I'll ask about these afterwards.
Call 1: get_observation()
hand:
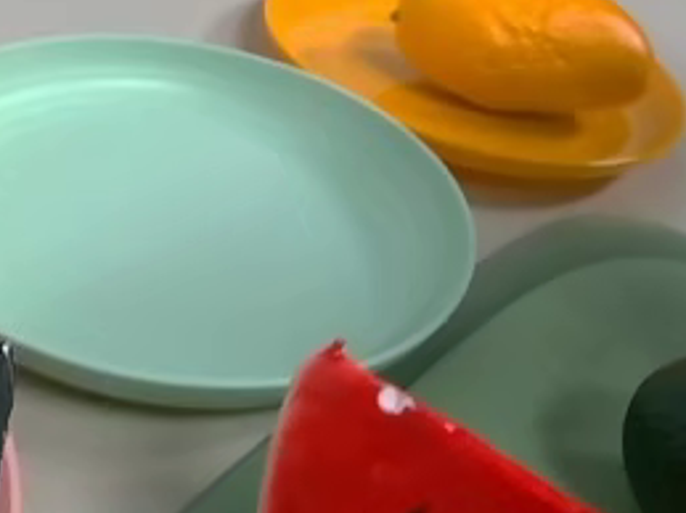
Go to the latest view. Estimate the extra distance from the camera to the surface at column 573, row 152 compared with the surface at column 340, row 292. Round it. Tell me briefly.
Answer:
Approximately 10 cm.
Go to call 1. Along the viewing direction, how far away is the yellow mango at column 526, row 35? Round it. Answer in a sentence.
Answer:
That's 43 cm.
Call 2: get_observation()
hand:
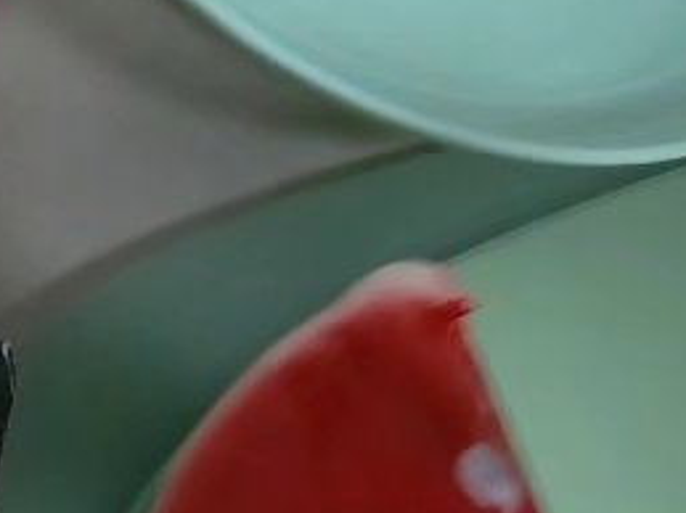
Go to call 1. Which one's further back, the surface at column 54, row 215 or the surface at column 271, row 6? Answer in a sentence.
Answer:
My answer is the surface at column 271, row 6.
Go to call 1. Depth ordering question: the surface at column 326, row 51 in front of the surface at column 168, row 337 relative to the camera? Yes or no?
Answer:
No
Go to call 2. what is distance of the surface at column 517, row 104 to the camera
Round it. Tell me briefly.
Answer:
19 cm from the camera.
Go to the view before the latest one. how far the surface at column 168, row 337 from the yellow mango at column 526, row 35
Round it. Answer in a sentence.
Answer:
I get 22 cm.
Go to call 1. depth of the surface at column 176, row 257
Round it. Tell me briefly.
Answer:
About 32 cm.
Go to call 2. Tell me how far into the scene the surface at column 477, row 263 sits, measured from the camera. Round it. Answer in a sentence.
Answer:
It's 18 cm away.
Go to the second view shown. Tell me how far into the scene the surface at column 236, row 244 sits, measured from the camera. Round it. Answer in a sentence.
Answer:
The camera is 17 cm from the surface at column 236, row 244.
